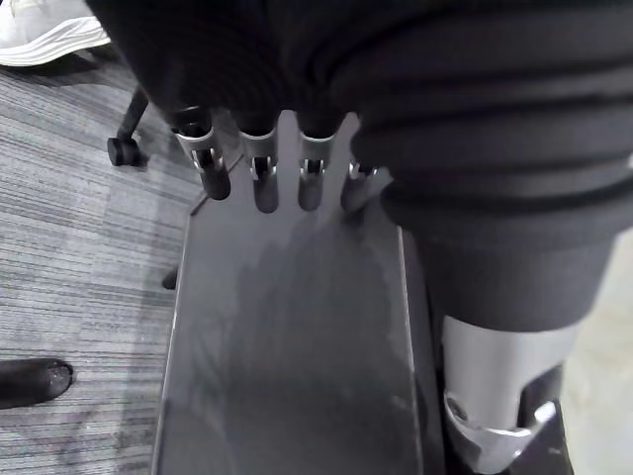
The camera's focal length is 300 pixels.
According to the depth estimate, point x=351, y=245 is 150 millimetres from the camera.
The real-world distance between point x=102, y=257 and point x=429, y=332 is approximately 617 millimetres.
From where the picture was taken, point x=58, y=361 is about 472 millimetres away.
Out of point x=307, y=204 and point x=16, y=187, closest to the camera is point x=307, y=204.
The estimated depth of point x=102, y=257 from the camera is 541 millimetres.
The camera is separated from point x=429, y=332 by 107 millimetres.
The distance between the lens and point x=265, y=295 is 217 millimetres.
